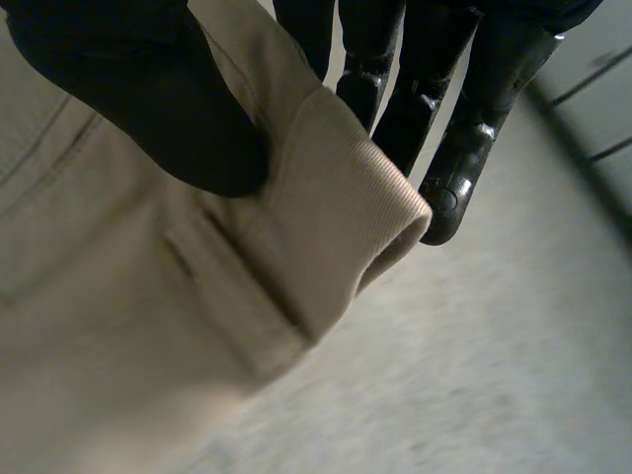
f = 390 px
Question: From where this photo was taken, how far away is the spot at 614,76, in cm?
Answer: Its depth is about 201.5 cm.

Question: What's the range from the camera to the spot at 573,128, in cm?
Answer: Its depth is about 220.8 cm.

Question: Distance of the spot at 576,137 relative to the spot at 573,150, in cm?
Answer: Roughly 11.8 cm in a straight line.

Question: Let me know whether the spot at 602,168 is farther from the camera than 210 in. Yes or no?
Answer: No.

